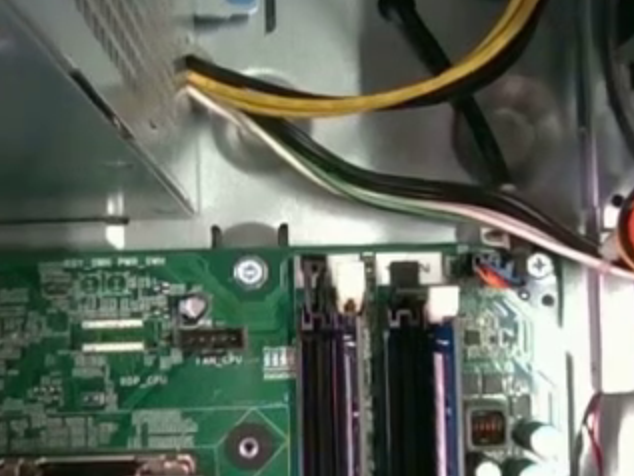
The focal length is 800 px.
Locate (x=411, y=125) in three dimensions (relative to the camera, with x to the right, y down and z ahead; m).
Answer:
(0.025, -0.030, 0.214)

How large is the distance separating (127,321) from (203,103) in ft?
0.185

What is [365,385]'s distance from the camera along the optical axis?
0.621 ft

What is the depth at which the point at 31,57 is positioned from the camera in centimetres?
7.7

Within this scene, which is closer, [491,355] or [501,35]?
[501,35]

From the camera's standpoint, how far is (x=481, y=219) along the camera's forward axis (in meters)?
0.195

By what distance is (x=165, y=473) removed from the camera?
190 millimetres

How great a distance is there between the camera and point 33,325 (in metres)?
0.194

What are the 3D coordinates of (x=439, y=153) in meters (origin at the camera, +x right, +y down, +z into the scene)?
(0.032, -0.022, 0.213)

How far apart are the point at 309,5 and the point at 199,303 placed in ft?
0.278

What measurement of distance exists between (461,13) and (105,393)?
13.6 cm

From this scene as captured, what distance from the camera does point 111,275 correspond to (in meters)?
0.196

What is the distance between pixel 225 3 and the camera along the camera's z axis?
0.703 feet

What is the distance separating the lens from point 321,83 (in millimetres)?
214

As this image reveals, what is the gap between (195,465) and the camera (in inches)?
7.44

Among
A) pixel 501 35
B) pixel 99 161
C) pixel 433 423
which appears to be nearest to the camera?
pixel 99 161

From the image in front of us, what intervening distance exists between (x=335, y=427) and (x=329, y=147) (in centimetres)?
7.2

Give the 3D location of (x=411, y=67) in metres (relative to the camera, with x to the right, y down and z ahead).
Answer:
(0.025, -0.045, 0.215)

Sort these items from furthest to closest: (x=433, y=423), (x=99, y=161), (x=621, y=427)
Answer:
(x=621, y=427), (x=433, y=423), (x=99, y=161)

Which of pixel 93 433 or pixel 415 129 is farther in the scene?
pixel 415 129

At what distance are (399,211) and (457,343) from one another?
3.9cm

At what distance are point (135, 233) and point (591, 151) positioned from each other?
0.121m

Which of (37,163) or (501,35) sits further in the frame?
(501,35)
